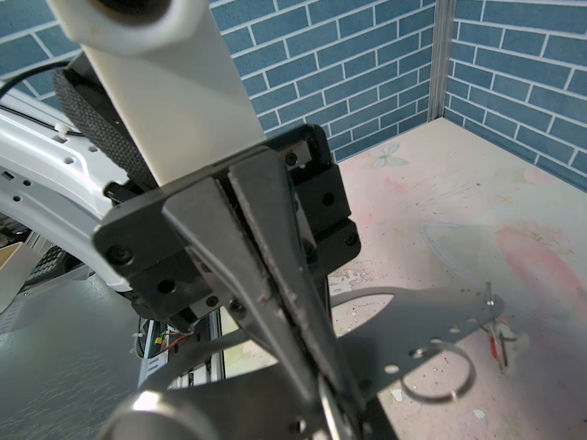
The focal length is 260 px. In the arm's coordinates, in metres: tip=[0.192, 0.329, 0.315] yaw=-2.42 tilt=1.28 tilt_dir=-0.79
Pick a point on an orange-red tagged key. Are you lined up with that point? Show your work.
Orange-red tagged key: pixel (493, 345)
Going straight down, the gripper lands: below the image
Offset right in the image ≈ 0.186 m
Offset up in the image ≈ 0.112 m
Image right, in the arm's axes = (cos(yaw), sin(yaw)) = (cos(-2.42), sin(-2.42)) = (-0.751, -0.661)
Image up, in the arm's axes = (-sin(yaw), cos(yaw)) = (0.661, -0.751)
Move = offset right × image right + offset up × image up = 0.186 × (-0.751, -0.661) + 0.112 × (0.661, -0.751) = (-0.066, -0.207) m
New position = tip + move = (0.192, 0.329) + (-0.066, -0.207) = (0.126, 0.122) m
Length of the move = √((-0.066)² + (-0.207)²) = 0.217 m
Lined up (within 0.02 m)? 0.217 ≥ 0.02, so no
